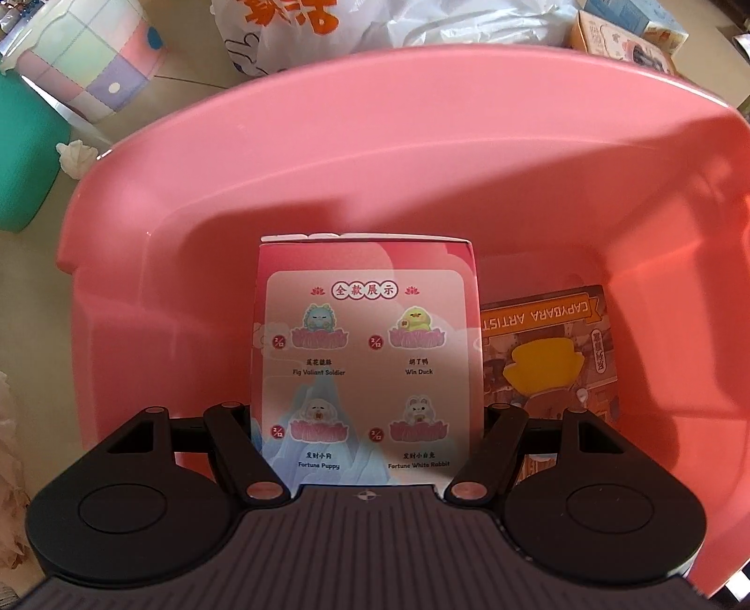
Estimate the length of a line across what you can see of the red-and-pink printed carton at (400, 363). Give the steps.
True size ≈ 6.7 cm
Edges: (252, 363), (481, 363)
Apparent size = 481 − 252 = 229 px
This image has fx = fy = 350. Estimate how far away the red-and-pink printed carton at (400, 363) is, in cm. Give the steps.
Depth = focal length × true size / apparent size = 350 × 6.7 / 229 = 10.2 cm
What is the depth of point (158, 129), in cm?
8.0
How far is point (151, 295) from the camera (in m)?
0.12
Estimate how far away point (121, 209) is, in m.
0.10
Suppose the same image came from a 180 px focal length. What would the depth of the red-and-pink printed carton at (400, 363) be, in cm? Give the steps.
Depth = focal length × true size / apparent size = 180 × 6.7 / 229 = 5.3 cm
